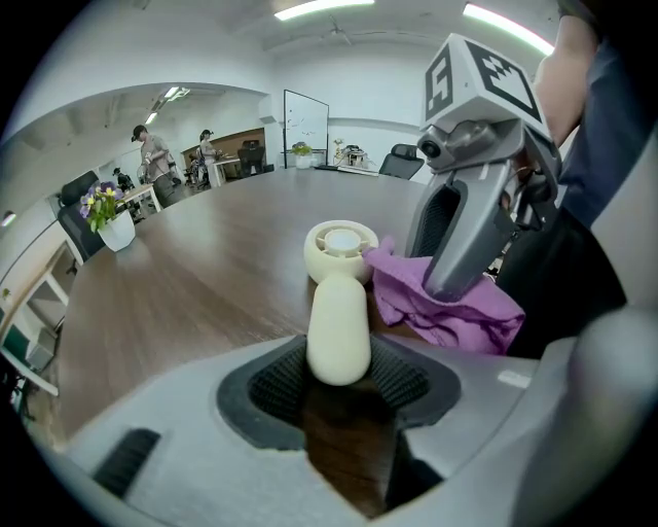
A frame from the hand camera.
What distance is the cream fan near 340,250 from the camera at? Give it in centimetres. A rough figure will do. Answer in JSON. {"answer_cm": 12}
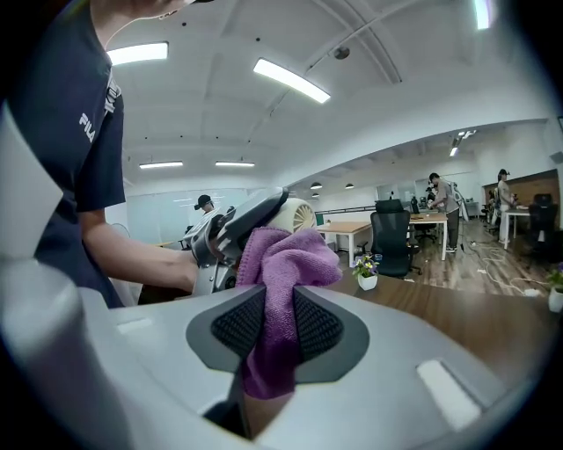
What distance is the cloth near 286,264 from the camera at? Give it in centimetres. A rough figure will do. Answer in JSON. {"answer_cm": 10}
